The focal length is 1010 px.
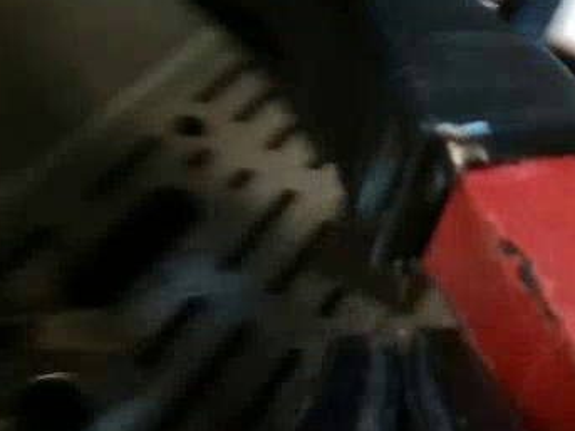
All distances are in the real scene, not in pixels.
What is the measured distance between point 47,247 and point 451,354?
19.3cm

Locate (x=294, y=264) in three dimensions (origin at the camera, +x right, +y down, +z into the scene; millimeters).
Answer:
(2, 14, 293)

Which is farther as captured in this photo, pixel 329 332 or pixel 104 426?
pixel 329 332

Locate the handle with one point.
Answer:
(433,51)

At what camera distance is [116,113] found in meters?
0.322

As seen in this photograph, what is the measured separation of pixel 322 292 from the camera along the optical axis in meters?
0.286

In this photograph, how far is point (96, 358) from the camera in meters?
0.258

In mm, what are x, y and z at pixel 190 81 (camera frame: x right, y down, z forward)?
(-33, -46, 348)

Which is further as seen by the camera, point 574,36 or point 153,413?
point 153,413

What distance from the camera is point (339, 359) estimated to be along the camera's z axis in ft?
0.357

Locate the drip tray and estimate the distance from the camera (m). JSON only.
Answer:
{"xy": [148, 252], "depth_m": 0.288}

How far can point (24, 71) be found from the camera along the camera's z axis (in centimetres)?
26.9

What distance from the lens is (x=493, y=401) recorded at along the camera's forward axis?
0.324ft

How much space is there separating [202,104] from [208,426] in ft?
0.421

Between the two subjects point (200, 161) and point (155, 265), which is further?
point (200, 161)

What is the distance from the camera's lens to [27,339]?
0.259 m

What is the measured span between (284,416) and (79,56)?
117mm

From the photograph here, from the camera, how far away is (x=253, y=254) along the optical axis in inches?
11.56
